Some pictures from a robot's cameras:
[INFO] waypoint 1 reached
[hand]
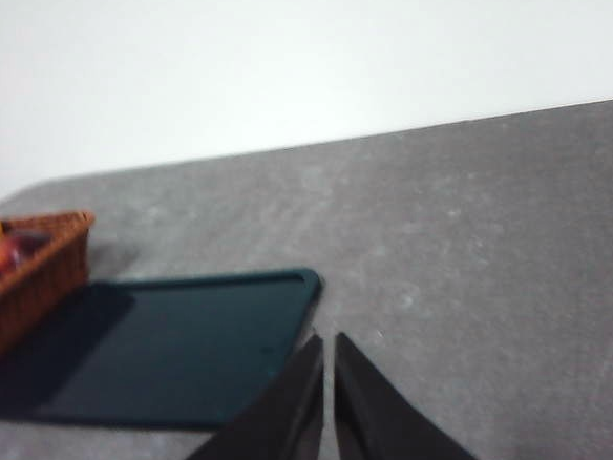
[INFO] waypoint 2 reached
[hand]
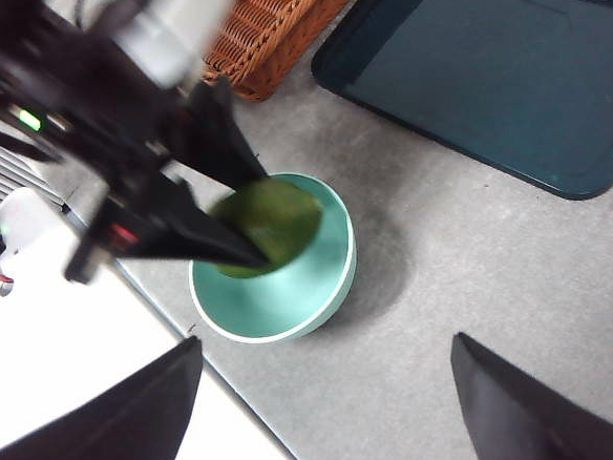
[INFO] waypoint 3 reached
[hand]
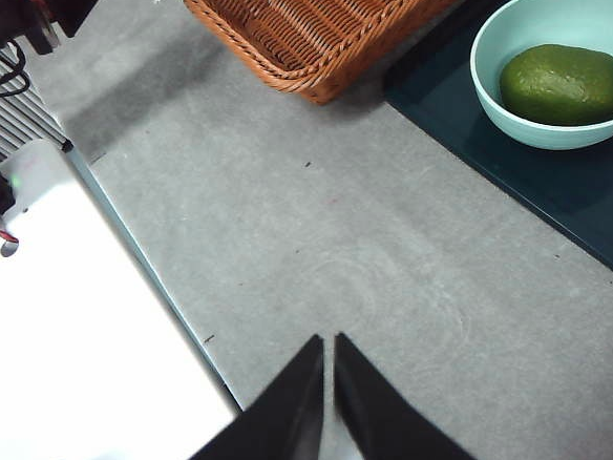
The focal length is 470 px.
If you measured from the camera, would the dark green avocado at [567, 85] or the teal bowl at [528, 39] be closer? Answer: The dark green avocado
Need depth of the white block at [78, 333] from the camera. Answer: 38.6 cm
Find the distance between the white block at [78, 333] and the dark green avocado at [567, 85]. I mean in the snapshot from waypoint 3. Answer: 39.8 cm
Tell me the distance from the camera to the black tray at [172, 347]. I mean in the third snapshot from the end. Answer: 37.2 cm
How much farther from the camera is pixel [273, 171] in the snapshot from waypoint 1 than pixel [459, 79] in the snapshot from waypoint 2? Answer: 31.9 cm
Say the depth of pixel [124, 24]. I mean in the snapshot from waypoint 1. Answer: 75.3 cm
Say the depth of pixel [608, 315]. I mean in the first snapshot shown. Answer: 28.9 cm
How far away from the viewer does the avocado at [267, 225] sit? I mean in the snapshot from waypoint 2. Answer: 27.0 cm
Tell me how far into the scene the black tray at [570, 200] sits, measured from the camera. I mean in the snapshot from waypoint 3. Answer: 31.4 cm
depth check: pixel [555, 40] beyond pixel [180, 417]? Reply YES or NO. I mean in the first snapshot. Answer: YES
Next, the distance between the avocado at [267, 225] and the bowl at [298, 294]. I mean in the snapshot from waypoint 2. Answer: 9.5 cm
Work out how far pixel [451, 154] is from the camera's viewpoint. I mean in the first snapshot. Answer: 57.7 cm
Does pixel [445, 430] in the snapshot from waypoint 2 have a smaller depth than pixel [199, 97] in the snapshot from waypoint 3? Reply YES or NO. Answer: YES
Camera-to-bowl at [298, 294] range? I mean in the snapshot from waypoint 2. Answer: 35.0 cm
